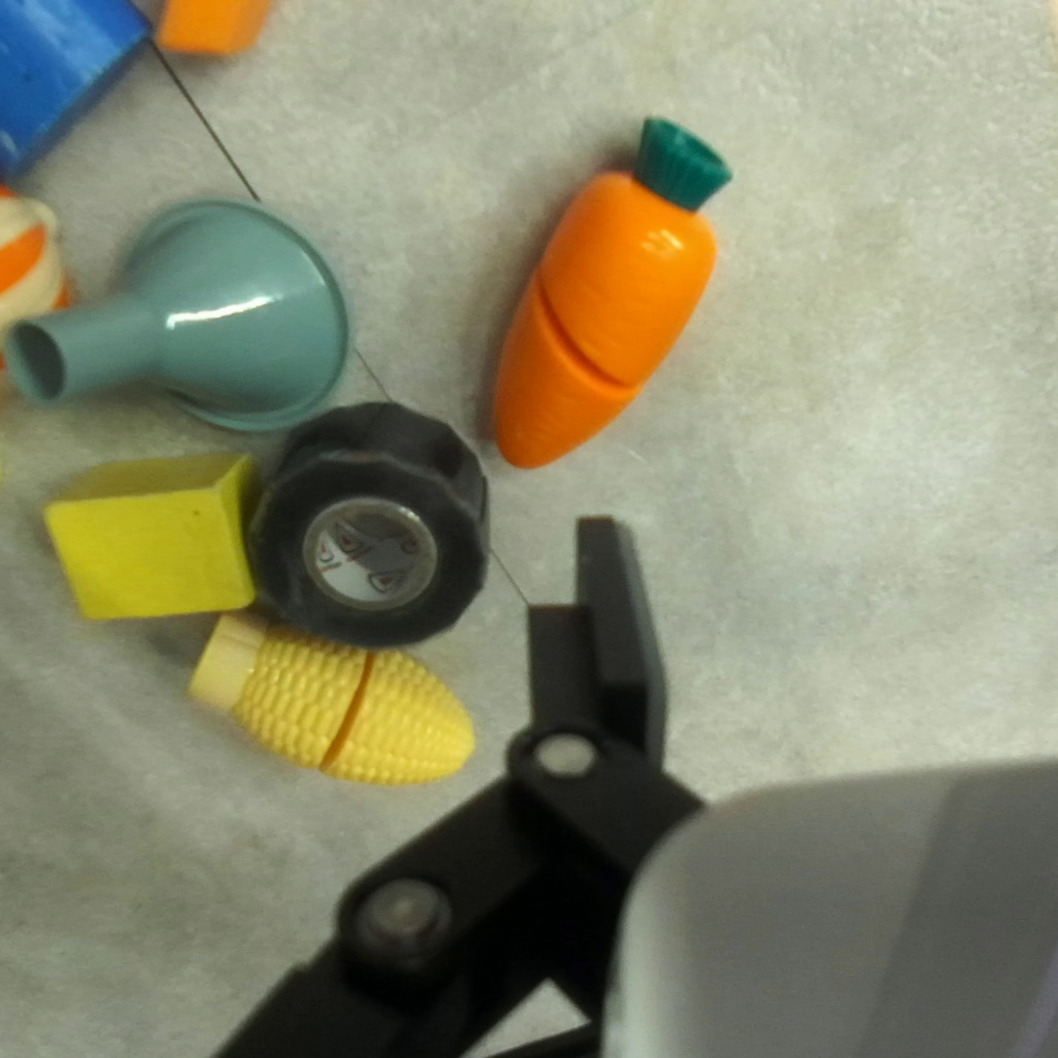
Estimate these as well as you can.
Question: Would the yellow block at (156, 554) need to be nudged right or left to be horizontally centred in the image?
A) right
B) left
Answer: A

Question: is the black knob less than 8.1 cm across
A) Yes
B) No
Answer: A

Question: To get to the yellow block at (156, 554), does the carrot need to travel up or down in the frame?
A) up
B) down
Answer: B

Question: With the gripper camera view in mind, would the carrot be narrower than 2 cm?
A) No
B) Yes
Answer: A

